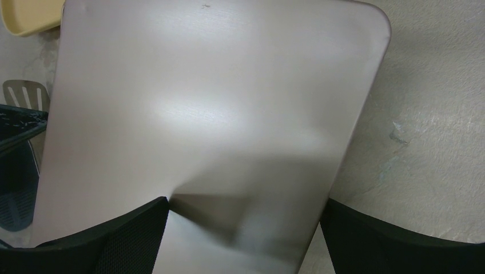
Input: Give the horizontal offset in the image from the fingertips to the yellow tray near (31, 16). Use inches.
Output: Left 9.7 inches.
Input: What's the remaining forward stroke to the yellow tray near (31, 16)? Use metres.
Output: 0.226 metres.
